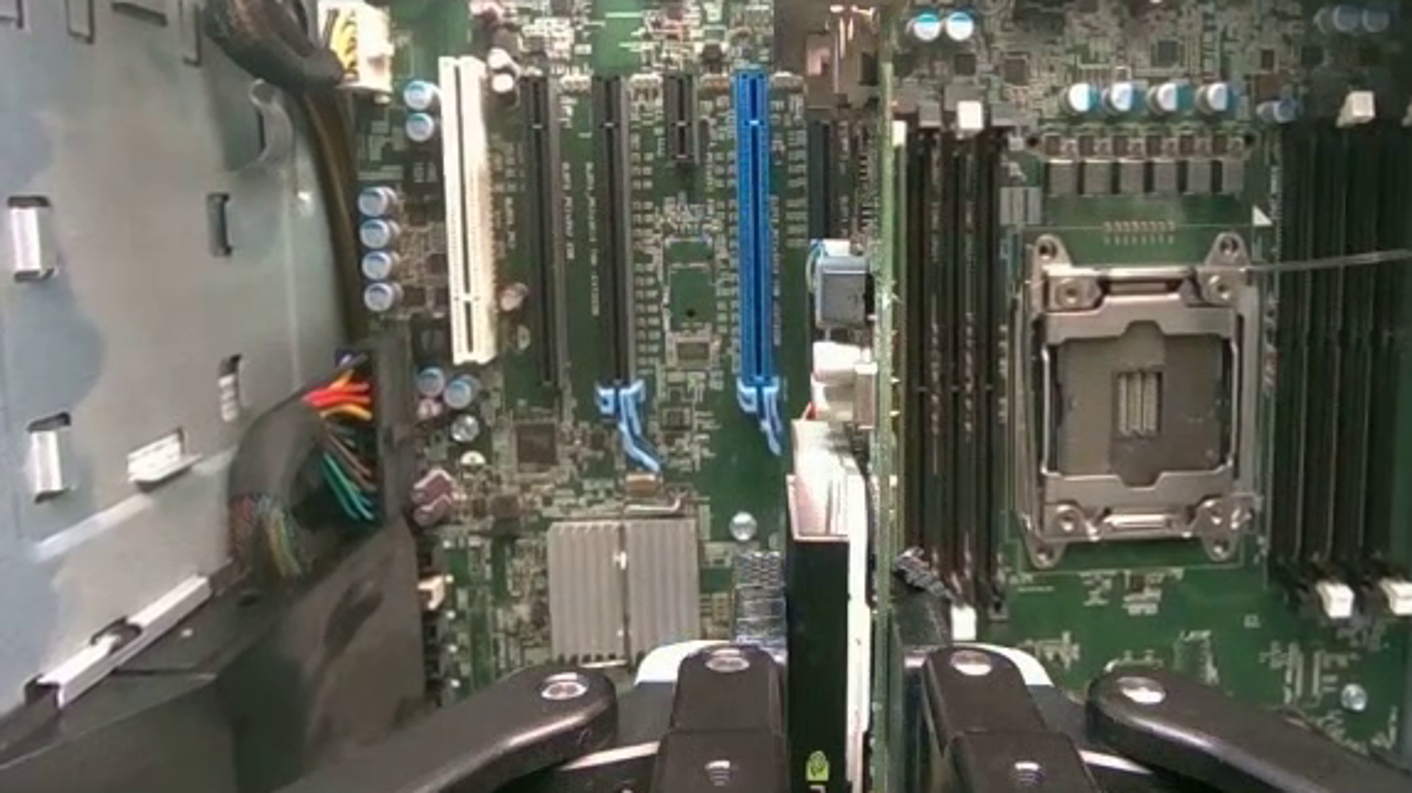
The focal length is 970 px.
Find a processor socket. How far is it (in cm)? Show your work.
Pixel: (1137, 370)
Opposite edges: (1134, 268), (1138, 539)
Size in pixels = sqrt((1138 - 1134)^2 + (539 - 268)^2) = 271 px
True size ≈ 8.3 cm
Distance from the camera = focal length * true size / size in pixels = 970 * 8.3 / 271 = 29.7 cm
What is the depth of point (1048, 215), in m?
0.29
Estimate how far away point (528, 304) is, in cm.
28.6
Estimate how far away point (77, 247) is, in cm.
17.6
